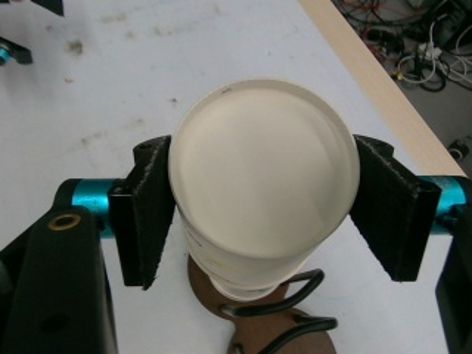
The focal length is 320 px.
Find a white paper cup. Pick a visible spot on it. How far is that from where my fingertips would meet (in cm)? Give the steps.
Where the fingertips would meet: pixel (259, 195), depth ~ 11.2 cm
White paper cup: pixel (263, 155), depth ~ 10.0 cm
Forward = object depth - fingertip depth = 10.0 - 11.2 = -1.2 cm
Right of the fingertips ~ 0.0 cm
Down from the fingertips ~ -1.3 cm
Straight-line distance = sqrt(forward**2 + right**2 + down**2) = sqrt((-1.2)**2 + 0.0**2 + (-1.3)**2) = 1.8 cm
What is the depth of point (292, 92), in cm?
10.5
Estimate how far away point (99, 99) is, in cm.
40.0
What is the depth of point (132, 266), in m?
0.08
